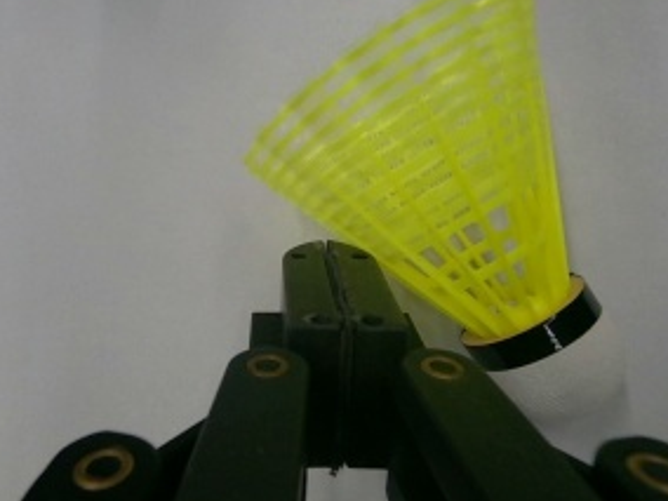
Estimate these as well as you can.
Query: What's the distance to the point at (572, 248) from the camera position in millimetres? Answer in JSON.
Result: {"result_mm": 131}
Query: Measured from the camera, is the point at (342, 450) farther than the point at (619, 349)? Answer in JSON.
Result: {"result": false}
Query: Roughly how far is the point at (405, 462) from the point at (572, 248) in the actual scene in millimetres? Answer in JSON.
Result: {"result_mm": 82}
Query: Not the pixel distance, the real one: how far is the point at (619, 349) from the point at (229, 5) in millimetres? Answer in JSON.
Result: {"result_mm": 139}
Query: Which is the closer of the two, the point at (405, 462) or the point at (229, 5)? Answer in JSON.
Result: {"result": "point at (405, 462)"}
